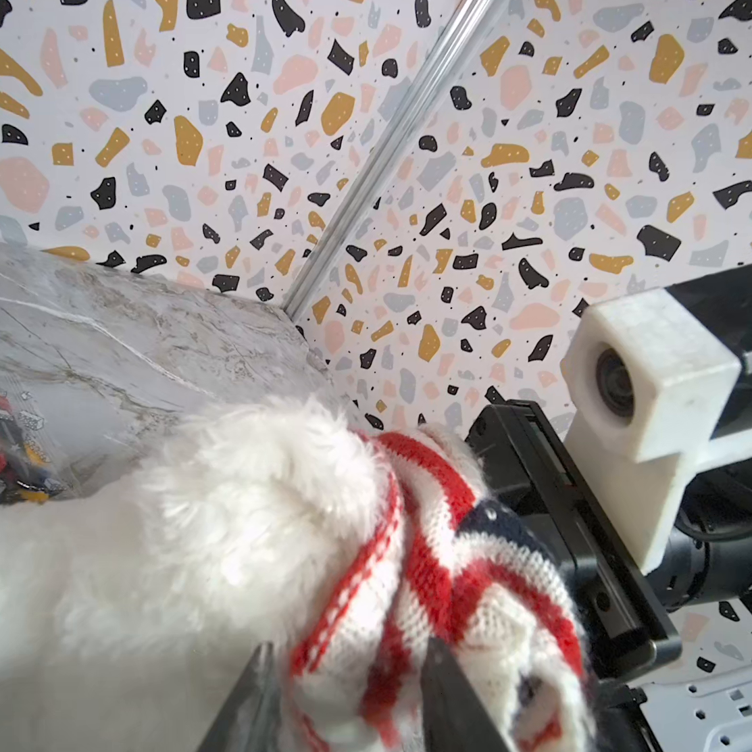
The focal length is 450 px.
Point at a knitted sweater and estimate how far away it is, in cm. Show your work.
Location: (450, 574)
Edge pixels: (323, 612), (573, 611)
Apparent size = √((573 - 323)² + (612 - 611)²) = 250 px
Real size ≈ 5.5 cm
Distance = focal length × real size / apparent size = 450 × 5.5 / 250 = 9.9 cm
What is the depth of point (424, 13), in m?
0.71
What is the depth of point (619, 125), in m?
0.68
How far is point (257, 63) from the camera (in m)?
0.61
